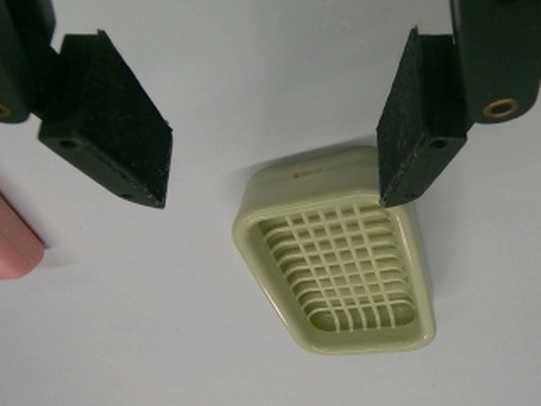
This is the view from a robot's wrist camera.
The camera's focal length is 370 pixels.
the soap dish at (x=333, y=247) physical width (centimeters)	8.5
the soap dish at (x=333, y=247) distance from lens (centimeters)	19.3
